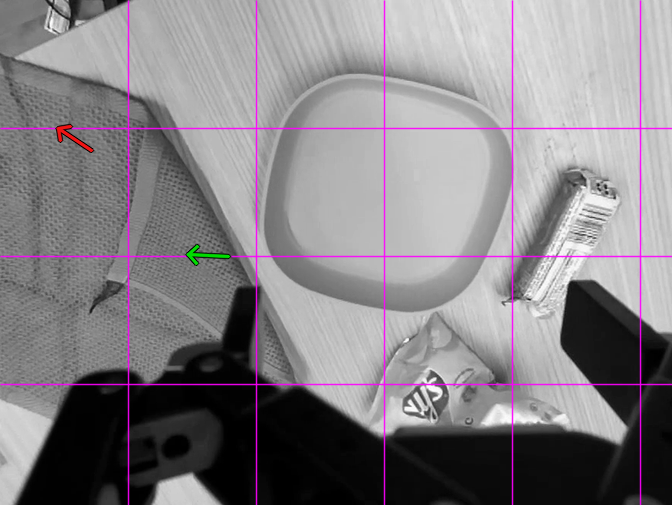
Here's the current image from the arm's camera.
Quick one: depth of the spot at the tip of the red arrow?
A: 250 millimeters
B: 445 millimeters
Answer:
B
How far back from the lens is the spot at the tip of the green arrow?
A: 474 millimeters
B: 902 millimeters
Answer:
A
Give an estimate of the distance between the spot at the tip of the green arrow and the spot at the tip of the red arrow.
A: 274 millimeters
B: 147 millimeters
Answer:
B
